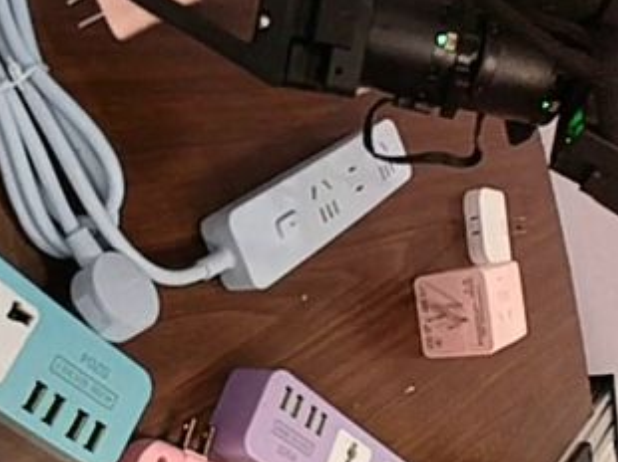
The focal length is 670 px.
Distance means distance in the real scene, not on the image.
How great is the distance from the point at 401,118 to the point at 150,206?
0.251m

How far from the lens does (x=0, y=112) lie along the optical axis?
25.1cm

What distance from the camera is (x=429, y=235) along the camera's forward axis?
51.7 cm

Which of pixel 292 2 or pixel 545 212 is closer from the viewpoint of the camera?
pixel 292 2

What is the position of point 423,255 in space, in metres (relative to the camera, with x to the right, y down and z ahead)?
(0.087, 0.019, 0.507)

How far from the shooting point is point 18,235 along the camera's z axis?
0.886 feet

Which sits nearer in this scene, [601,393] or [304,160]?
[304,160]

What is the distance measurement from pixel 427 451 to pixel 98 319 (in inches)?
12.00

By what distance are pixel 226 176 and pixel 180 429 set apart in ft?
0.456

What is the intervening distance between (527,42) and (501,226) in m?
0.319

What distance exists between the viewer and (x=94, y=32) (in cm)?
31.5

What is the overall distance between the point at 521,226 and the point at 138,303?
1.566 ft

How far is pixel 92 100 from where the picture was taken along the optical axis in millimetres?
310

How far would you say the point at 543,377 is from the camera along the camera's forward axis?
0.646m

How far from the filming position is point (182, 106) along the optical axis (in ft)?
1.154

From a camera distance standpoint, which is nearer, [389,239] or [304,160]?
[304,160]

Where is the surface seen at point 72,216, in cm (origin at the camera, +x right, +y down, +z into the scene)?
(-9.8, -0.5, 26.7)

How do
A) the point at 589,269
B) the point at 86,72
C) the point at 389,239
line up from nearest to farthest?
the point at 86,72 < the point at 389,239 < the point at 589,269

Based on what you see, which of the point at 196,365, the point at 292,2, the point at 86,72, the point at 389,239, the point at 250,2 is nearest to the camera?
the point at 292,2

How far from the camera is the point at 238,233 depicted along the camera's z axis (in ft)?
1.084

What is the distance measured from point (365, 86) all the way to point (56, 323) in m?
0.165

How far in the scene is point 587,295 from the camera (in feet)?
2.602

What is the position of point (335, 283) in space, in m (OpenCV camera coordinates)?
(0.017, 0.033, 0.424)
